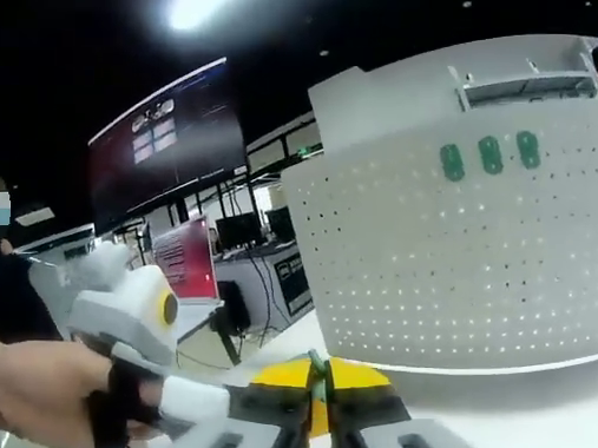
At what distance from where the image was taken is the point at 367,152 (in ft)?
1.051

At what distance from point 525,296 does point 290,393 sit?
32.4 centimetres

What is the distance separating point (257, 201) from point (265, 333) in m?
3.021

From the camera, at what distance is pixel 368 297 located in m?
0.362

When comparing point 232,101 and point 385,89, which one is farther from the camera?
point 385,89

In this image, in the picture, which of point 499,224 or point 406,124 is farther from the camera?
point 406,124

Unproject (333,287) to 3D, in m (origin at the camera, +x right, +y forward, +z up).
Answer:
(0.056, 0.401, -0.104)

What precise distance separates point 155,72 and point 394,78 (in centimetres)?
258.5

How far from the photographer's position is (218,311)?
0.601 m

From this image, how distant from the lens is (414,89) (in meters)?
2.250

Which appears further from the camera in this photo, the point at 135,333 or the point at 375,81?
the point at 375,81

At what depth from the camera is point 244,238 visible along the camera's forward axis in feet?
10.139

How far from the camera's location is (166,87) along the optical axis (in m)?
0.584

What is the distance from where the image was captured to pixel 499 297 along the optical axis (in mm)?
234

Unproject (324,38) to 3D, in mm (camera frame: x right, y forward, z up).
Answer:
(218, 1998, 1890)

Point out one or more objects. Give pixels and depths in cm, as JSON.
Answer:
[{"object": "pegboard", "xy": [491, 258], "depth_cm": 23.8}]

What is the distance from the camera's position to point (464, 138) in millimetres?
236

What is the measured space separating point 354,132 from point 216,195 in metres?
3.804
